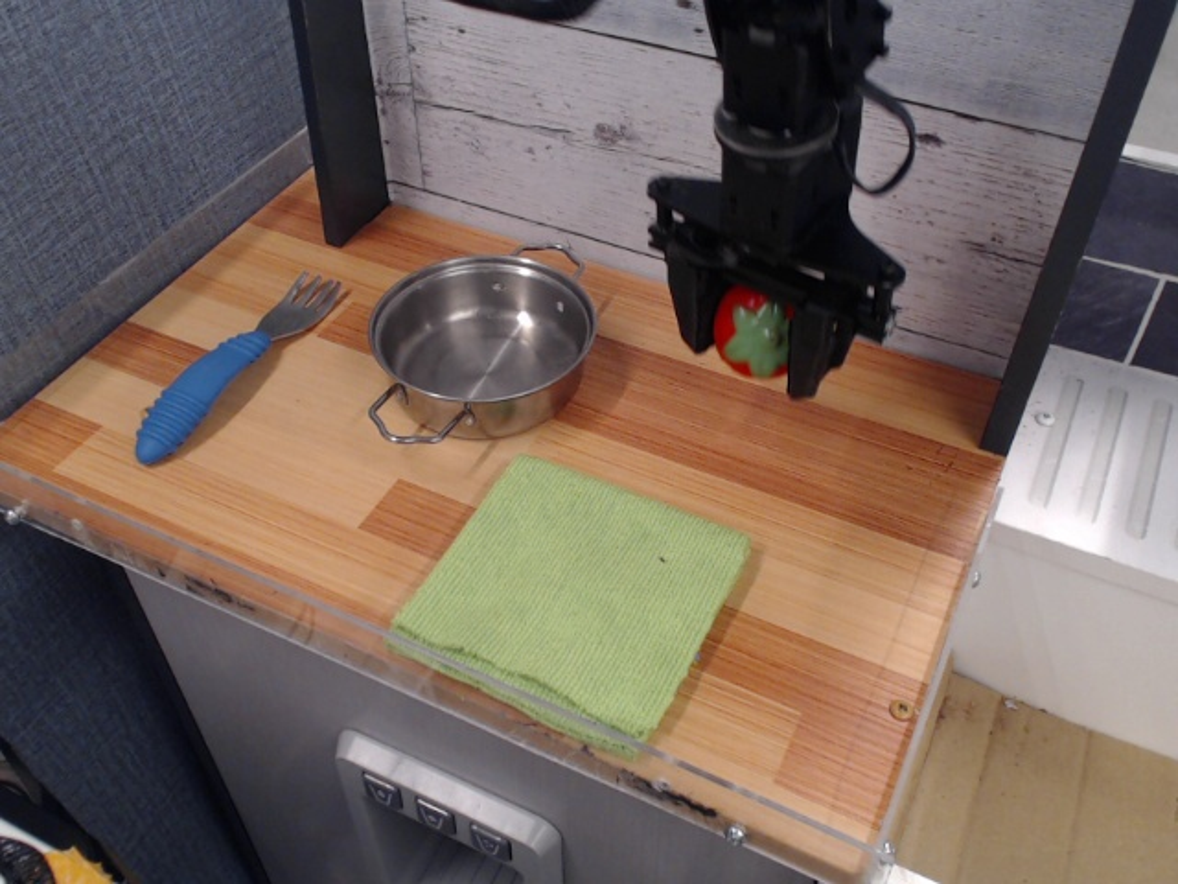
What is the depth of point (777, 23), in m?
0.336
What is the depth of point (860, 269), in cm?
37.9
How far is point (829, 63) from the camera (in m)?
0.341
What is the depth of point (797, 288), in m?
0.402
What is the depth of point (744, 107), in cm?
35.4
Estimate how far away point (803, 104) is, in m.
0.342
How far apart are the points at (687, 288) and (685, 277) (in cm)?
0.5
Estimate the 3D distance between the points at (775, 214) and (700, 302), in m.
0.063
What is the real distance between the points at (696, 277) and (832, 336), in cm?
5.7
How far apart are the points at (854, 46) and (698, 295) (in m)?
0.117
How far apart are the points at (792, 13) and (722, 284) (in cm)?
12.2
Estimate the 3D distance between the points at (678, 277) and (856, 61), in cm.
10.9
